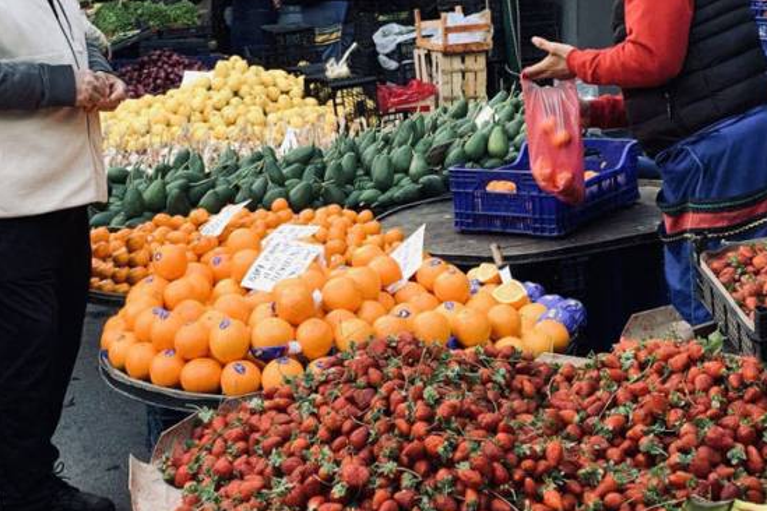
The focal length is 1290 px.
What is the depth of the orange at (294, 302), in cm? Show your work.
Edges: (295, 279), (295, 325)
Actual size ≈ 15.8 cm
Size in the image = 325 - 279 = 46 px
Depth = focal length * actual size / size in the image = 1290 * 15.8 / 46 = 443.1 cm
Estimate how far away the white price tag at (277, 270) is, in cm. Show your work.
Edges: (242, 286), (321, 245)
Actual size ≈ 33.1 cm
Size in the image = sqrt((321 - 242)^2 + (286 - 245)^2) = 89 px
Depth = focal length * actual size / size in the image = 1290 * 33.1 / 89 = 479.8 cm
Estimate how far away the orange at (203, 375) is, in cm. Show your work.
Edges: (179, 376), (221, 376)
Actual size ≈ 13.6 cm
Size in the image = 221 - 179 = 42 px
Depth = focal length * actual size / size in the image = 1290 * 13.6 / 42 = 417.7 cm
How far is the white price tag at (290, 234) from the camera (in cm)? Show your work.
Edges: (263, 239), (318, 233)
Actual size ≈ 21.6 cm
Size in the image = sqrt((318 - 263)^2 + (239 - 233)^2) = 55 px
Depth = focal length * actual size / size in the image = 1290 * 21.6 / 55 = 506.6 cm
